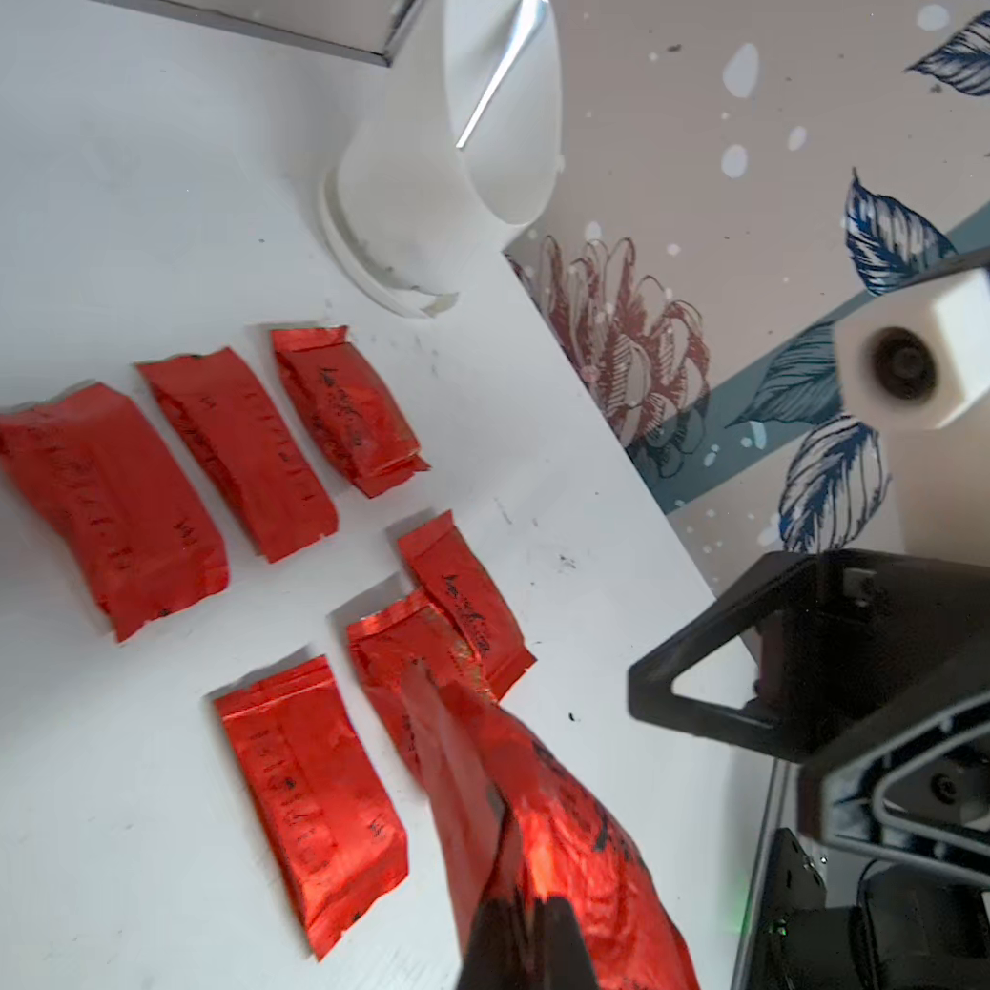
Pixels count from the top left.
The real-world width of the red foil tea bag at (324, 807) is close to 5.1 centimetres.
